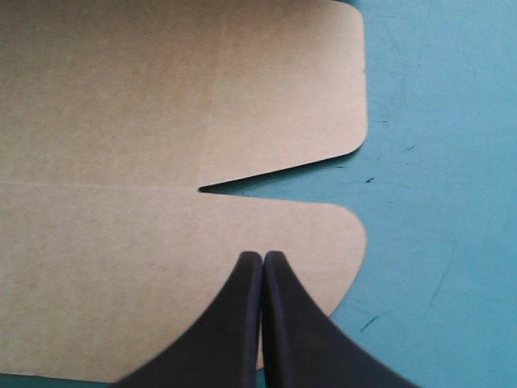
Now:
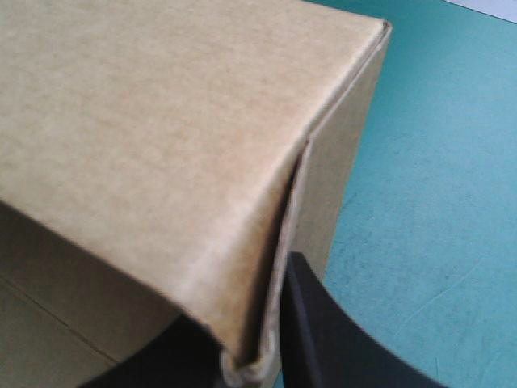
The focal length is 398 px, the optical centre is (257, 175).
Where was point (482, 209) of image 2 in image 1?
out of view
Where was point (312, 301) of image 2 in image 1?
on the gripper
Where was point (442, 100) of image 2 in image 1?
out of view
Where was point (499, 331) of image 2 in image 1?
out of view
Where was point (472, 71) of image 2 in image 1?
out of view
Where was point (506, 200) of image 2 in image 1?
out of view
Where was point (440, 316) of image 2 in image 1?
out of view
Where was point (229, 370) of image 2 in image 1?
on the gripper
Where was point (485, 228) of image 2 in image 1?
out of view
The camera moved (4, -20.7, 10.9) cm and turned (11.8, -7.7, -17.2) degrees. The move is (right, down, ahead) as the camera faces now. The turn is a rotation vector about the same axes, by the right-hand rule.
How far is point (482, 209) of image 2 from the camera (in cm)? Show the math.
In image 1: out of view, so can't triangulate
Depth by eye: about 28.8 cm
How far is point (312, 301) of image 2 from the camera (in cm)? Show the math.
In image 1: it moves with the camera, so can't triangulate
Depth by eye: about 9.0 cm
